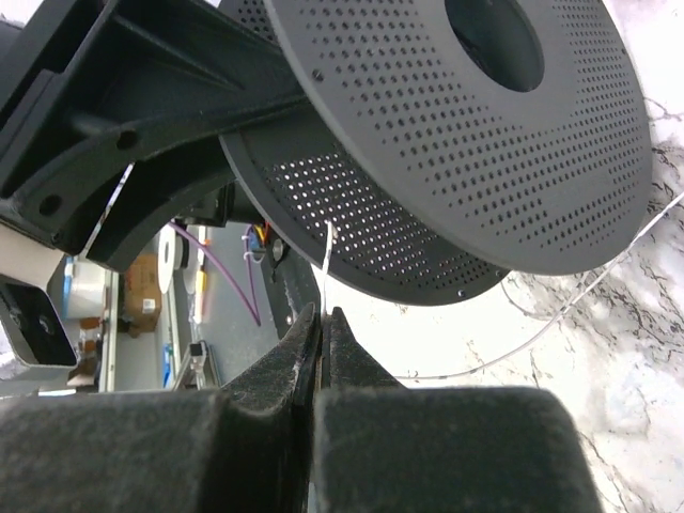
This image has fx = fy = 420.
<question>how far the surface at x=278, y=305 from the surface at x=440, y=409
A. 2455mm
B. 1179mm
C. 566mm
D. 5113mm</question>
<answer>C</answer>
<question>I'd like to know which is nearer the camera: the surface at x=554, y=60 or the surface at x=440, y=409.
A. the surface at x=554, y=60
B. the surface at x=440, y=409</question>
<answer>B</answer>
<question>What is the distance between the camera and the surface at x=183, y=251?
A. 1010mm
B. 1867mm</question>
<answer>A</answer>
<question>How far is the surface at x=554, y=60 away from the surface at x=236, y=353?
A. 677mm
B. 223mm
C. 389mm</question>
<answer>A</answer>
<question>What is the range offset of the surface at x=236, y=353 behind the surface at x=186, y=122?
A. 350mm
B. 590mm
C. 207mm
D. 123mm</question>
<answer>B</answer>
